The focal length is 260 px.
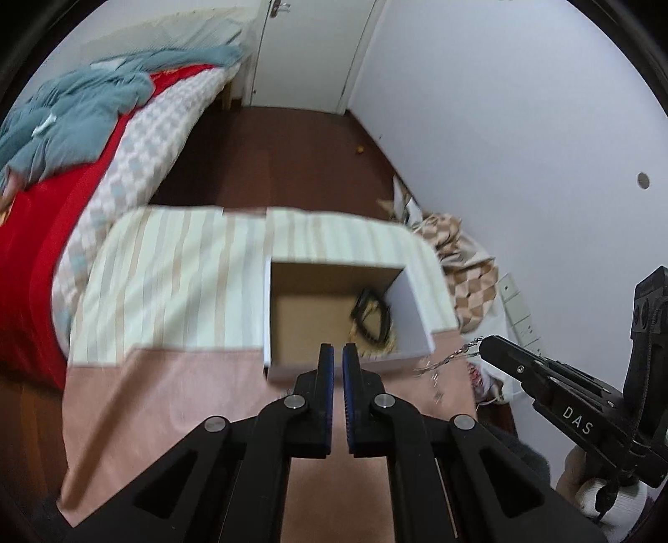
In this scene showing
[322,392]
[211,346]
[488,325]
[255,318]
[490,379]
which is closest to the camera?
[322,392]

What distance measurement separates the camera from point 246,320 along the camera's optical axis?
301 millimetres

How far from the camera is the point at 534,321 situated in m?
0.666

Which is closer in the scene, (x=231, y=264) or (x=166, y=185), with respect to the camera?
(x=231, y=264)

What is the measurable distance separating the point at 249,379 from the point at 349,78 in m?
2.367

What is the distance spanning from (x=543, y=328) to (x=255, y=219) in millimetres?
879

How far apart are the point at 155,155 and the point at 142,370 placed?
500 mm

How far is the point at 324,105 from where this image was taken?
1.900 metres

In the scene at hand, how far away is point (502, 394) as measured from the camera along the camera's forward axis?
0.617m

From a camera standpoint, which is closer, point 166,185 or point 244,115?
point 166,185

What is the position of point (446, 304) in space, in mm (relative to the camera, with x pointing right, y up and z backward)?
(187, -35, -406)

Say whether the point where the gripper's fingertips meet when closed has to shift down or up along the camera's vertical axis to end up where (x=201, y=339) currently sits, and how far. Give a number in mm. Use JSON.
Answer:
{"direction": "down", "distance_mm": 32}

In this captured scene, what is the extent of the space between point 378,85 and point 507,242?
4.968 feet

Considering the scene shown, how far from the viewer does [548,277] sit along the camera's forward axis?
0.611 meters

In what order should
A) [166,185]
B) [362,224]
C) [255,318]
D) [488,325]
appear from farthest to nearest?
[166,185] → [488,325] → [362,224] → [255,318]

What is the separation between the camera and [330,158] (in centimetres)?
144.7

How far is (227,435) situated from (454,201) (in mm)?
1173

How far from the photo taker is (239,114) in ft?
5.171

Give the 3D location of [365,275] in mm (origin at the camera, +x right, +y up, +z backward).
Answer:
(38, 10, -329)

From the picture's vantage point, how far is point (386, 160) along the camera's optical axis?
150.0 centimetres

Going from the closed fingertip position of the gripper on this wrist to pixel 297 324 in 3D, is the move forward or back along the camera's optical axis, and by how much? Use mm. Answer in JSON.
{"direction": "forward", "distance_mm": 186}

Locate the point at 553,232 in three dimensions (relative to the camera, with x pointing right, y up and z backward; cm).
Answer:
(68.3, 16.0, -57.8)

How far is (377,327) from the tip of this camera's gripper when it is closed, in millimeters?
223

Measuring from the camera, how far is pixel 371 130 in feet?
5.418

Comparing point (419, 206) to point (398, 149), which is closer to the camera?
point (419, 206)

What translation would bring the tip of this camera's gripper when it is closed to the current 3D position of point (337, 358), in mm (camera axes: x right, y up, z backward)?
(1, -57, -174)

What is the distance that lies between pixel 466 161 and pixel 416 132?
438 millimetres
